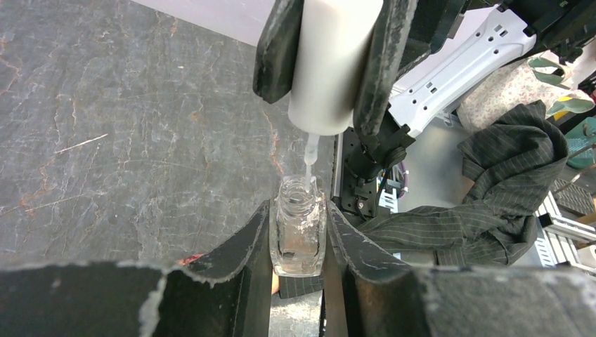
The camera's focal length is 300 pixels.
[request] Could you estimate how far the point at [262, 302] is from the camera, in cm? Round it. Format: JSON
[reply] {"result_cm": 9}
[request] Could you estimate how far the point at [506, 129] is from the camera, in cm? Round it. Format: JSON
[reply] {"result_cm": 63}
[request] Could you estimate how far the point at [56, 133] is from the camera, in cm? Round it. Format: JSON
[reply] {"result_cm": 43}
[request] Could you estimate how far the point at [24, 23] is from the camera, in cm? Round it. Format: JSON
[reply] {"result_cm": 52}
[request] Could you estimate how far the point at [183, 134] is from the camera, in cm? Round it. Format: JSON
[reply] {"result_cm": 50}
[request] Could you estimate how far the point at [518, 208] is from the camera, in cm? Round it. Format: JSON
[reply] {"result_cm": 62}
[request] Does the point at [282, 243] fall at a range of less than 15 cm from the camera? Format: JSON
[reply] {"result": true}
[request] I'm wondering how far the point at [56, 133] is from the point at [24, 23]. (in cm) Round it. Format: JSON
[reply] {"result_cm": 25}
